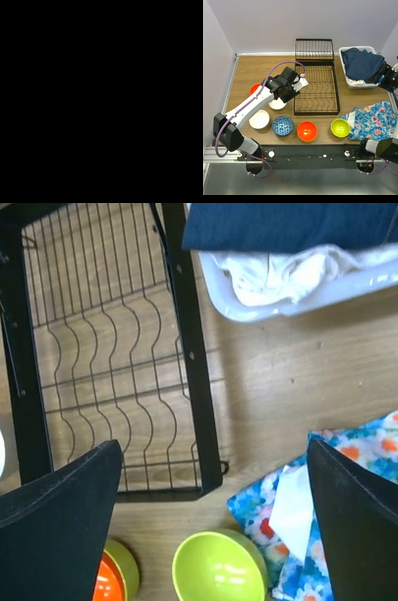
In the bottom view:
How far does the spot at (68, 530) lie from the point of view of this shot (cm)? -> 10.3 cm.
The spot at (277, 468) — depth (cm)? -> 43.1 cm.
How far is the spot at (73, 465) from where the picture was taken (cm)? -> 12.0 cm.
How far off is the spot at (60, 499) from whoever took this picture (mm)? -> 98 mm.
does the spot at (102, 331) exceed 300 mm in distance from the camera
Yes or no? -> Yes.
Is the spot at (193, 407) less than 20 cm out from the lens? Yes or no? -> No.
